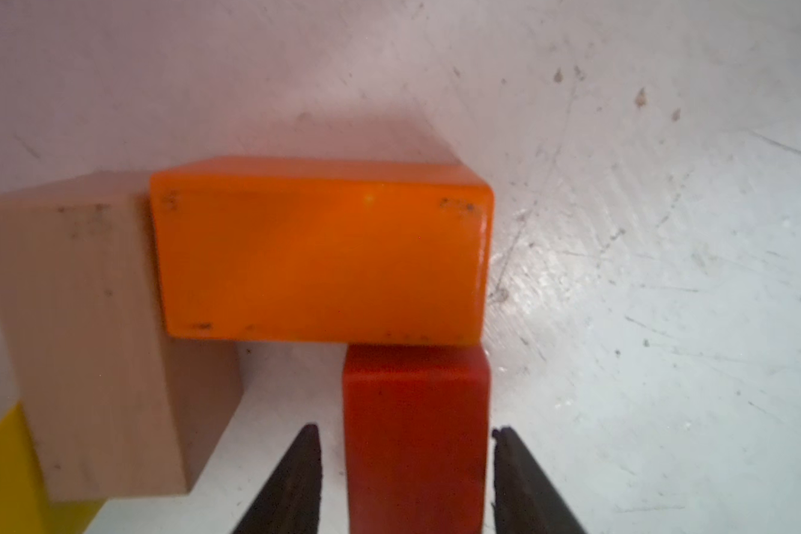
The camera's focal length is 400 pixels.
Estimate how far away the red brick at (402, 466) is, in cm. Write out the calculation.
Physical size ≈ 2.7 cm
Edge pixels: (345, 466), (486, 466)
Size in the image = 486 − 345 = 141 px
Depth = focal length × physical size / size in the image = 400 × 2.7 / 141 = 7.7 cm
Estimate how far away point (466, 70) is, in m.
0.092
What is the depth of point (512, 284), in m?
0.106
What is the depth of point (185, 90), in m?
0.092
